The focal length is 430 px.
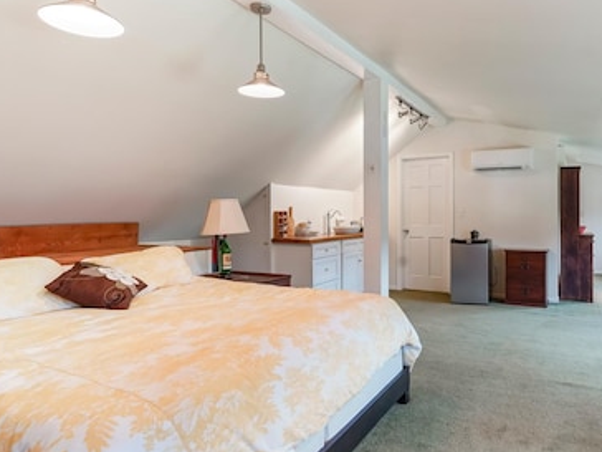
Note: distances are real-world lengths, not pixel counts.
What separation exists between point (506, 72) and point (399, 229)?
12.6 feet

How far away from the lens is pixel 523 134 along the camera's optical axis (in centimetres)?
569

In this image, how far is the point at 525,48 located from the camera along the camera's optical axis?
262 cm

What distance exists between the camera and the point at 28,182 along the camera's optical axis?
124 inches

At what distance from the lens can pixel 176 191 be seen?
4.10m

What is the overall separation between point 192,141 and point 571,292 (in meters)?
5.26

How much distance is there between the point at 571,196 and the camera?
218 inches

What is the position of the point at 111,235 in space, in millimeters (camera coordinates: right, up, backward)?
(-1546, -65, -4036)

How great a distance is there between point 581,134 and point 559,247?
1.57 meters

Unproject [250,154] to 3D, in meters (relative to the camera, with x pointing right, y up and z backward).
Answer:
(-0.44, 0.70, -4.31)

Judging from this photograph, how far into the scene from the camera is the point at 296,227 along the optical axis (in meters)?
5.42

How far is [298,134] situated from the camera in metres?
4.47

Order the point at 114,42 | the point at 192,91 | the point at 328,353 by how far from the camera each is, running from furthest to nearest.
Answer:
1. the point at 192,91
2. the point at 114,42
3. the point at 328,353

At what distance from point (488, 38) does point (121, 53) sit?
220 centimetres

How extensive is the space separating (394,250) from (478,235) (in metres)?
1.40

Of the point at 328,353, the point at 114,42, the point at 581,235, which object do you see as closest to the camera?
the point at 328,353

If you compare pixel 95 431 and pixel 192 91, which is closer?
pixel 95 431

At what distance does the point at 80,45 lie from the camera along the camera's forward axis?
2423mm

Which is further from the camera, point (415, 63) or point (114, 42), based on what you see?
point (415, 63)

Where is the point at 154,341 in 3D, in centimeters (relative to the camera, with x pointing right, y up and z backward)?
(-59, -48, -202)

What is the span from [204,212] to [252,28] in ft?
7.31

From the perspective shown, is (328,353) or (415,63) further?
(415,63)

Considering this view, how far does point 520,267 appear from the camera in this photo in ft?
18.0
